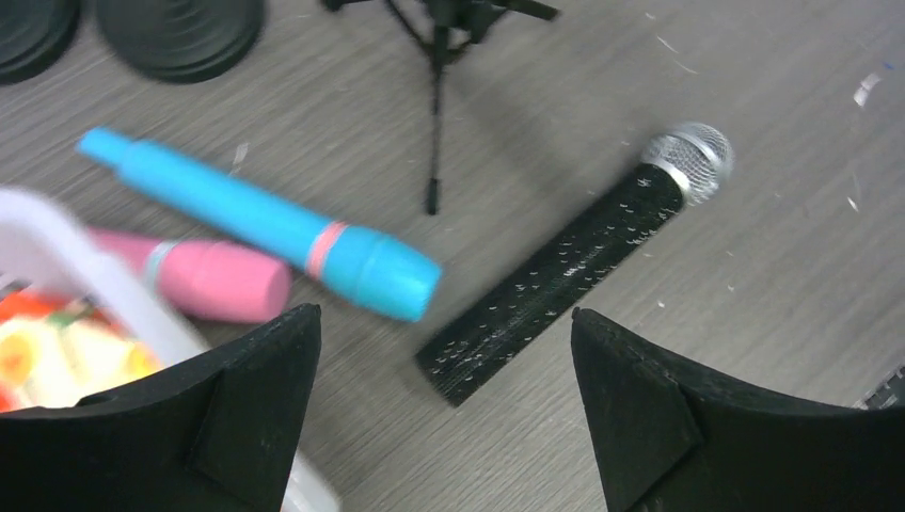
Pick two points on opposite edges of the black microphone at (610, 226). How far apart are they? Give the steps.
Actual size: about 22.6 cm
Edge pixels: (428, 378), (722, 134)
Size in the image = sqrt((722 - 428)^2 + (378 - 134)^2) = 382 px
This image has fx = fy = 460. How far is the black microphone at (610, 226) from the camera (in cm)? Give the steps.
Distance = focal length * actual size / size in the image = 460 * 22.6 / 382 = 27.2 cm
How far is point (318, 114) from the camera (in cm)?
31.0
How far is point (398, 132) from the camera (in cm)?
31.1
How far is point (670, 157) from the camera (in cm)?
27.0
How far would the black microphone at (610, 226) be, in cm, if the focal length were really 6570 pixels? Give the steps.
Distance = focal length * actual size / size in the image = 6570 * 22.6 / 382 = 388.7 cm
